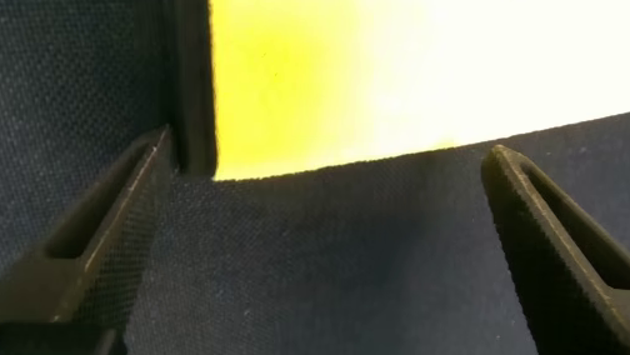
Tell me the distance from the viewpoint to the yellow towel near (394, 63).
13.7 centimeters.
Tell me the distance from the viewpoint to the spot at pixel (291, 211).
14.5 centimeters.
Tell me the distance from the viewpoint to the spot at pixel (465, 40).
14.8 centimeters.
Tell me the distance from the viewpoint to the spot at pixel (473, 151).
18.1 centimeters.
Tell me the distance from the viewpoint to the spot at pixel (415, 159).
16.6 centimeters.
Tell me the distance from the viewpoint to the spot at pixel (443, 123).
15.6 centimeters.
